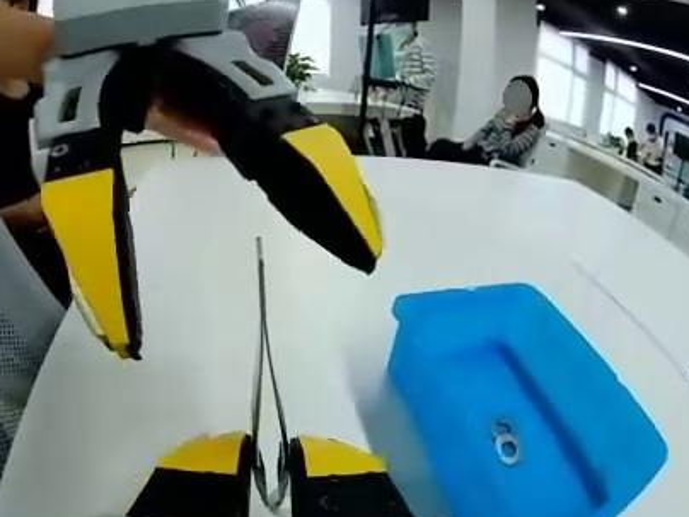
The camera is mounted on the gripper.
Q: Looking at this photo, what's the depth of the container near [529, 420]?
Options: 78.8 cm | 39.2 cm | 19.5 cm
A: 19.5 cm
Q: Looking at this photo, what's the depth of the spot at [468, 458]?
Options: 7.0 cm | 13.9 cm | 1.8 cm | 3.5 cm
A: 13.9 cm
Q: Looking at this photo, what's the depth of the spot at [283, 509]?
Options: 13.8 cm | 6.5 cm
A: 13.8 cm
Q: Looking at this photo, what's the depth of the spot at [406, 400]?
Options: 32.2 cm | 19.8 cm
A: 19.8 cm
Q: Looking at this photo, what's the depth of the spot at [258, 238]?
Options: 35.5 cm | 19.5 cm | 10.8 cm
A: 35.5 cm
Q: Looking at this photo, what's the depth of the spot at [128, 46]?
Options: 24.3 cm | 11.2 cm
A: 11.2 cm
